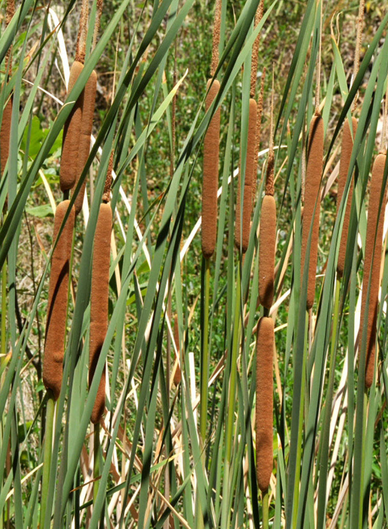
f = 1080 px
Question: Next, the distance between the slender stalk at (328, 413) and the rust-colored seed head at (375, 265). (in millimetres)
Answer: roughly 161 mm

Question: Distance of the rust-colored seed head at (375, 265) from the lens (millimetres)?
Answer: roughly 1074 mm

Question: need distance point (230, 445) to point (369, 119)
(in millimetres)
Answer: roughly 359 mm

